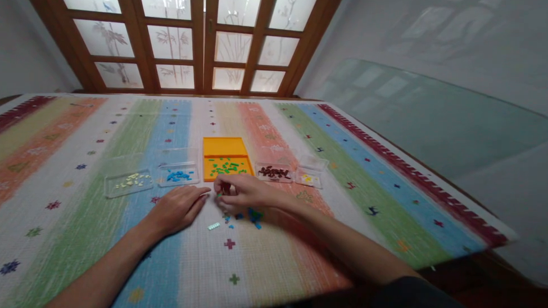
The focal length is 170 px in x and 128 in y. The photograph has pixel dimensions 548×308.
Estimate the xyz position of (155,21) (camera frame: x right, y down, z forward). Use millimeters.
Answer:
(-1000, -1540, 1179)

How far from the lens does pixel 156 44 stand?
4.472ft

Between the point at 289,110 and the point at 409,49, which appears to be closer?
the point at 289,110

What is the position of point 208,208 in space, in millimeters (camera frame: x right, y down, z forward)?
(-140, 156, 371)

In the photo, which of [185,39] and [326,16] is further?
[326,16]

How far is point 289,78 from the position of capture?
7.476ft

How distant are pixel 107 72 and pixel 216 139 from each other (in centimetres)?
206.7

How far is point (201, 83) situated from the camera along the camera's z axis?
1.905 metres

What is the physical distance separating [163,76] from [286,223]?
2257mm

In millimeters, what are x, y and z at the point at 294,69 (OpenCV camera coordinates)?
(249, -1398, 2204)

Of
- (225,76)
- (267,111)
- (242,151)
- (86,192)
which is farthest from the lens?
(225,76)

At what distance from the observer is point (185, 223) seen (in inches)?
12.06

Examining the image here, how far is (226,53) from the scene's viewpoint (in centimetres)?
172.7

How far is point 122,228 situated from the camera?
283mm

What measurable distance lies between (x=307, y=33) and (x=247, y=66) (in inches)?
28.52

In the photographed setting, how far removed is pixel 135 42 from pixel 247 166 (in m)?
2.020

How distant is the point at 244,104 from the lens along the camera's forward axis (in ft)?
2.572

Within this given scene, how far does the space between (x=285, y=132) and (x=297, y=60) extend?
6.553ft

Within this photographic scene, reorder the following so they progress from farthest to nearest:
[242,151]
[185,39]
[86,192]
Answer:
[185,39]
[242,151]
[86,192]

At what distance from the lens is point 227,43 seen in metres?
1.623

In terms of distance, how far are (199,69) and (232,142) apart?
185.5cm

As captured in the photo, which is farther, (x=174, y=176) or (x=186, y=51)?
(x=186, y=51)

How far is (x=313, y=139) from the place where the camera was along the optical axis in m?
0.696
